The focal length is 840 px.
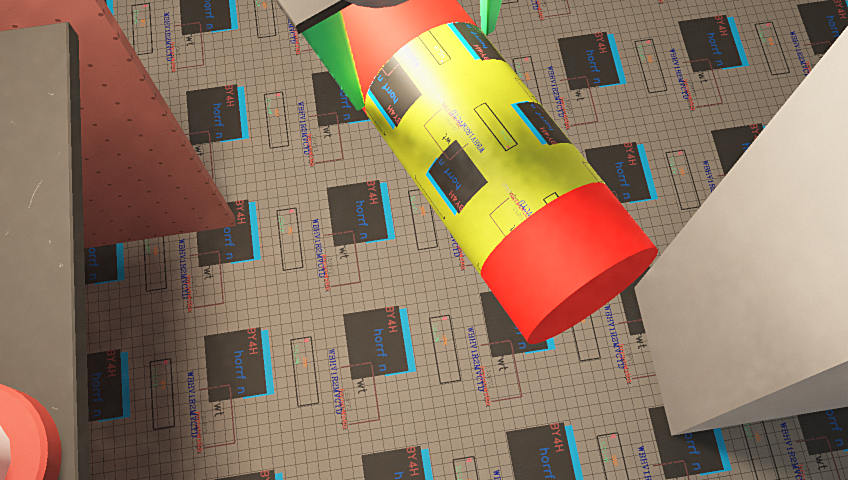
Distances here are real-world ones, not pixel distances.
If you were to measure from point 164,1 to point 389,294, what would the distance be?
0.783 m

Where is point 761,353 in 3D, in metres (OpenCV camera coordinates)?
(0.410, 0.138, 1.026)

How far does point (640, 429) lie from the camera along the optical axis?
1442 mm

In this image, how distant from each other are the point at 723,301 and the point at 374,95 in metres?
0.822

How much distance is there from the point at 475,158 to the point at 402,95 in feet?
0.173

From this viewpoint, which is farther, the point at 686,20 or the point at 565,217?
the point at 686,20

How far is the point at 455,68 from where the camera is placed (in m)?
0.413

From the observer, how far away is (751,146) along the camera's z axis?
968mm

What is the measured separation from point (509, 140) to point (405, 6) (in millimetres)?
93

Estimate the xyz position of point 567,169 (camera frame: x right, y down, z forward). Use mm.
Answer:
(67, -33, 394)

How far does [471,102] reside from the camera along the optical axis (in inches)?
15.95

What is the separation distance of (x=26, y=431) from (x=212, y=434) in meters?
0.791

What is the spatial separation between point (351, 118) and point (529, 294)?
1.301 m

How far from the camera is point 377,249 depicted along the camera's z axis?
1554 mm

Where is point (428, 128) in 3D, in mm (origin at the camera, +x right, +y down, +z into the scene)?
(2, -54, 411)

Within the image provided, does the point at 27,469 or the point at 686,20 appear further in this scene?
the point at 686,20

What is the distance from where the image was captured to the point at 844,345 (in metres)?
0.832

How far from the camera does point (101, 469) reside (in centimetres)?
142.6

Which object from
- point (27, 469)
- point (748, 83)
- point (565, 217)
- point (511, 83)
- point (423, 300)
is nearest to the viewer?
point (565, 217)

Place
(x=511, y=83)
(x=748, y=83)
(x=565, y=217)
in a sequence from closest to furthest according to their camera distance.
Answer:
(x=565, y=217), (x=511, y=83), (x=748, y=83)

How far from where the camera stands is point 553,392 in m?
1.464

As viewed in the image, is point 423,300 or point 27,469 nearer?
point 27,469

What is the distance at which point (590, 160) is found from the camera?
1611 millimetres
